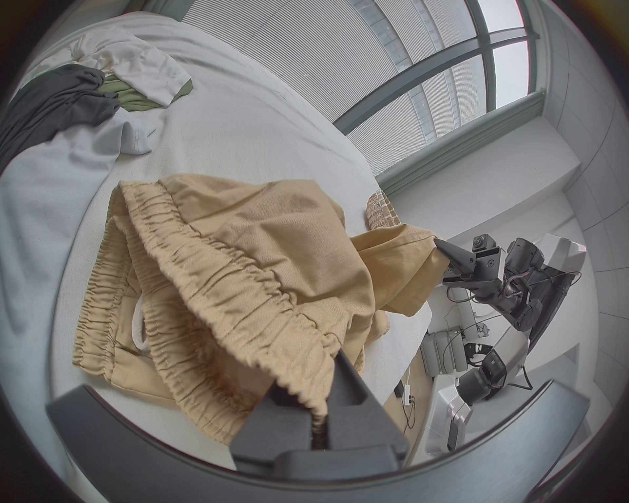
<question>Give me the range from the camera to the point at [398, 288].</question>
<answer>From where the picture was taken, the point at [398, 288] is about 8.2 inches away.</answer>
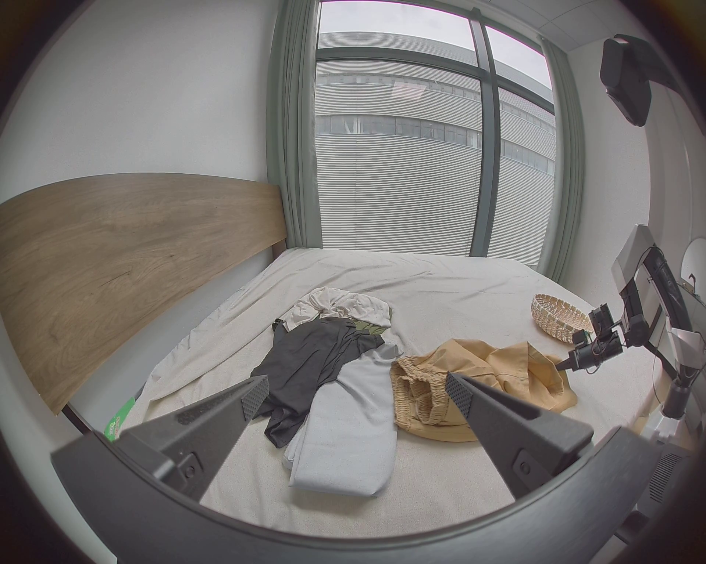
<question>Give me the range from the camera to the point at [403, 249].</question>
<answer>From where the picture was taken, the point at [403, 249] is about 59.4 inches away.</answer>
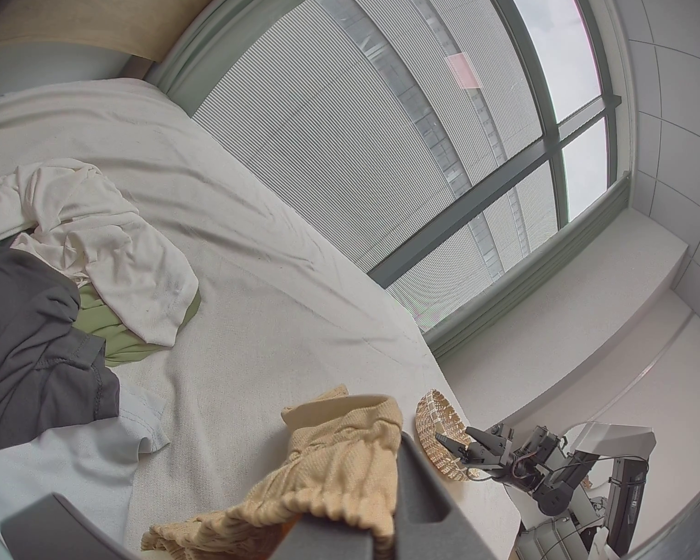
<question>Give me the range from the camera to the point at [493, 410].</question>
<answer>From where the picture was taken, the point at [493, 410] is about 60.3 inches away.</answer>
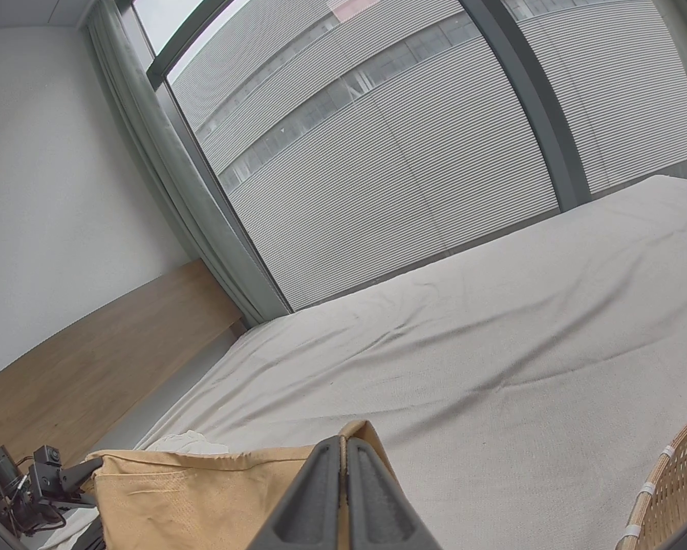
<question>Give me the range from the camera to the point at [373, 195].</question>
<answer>From where the picture was taken, the point at [373, 195] is about 41.9 inches away.</answer>
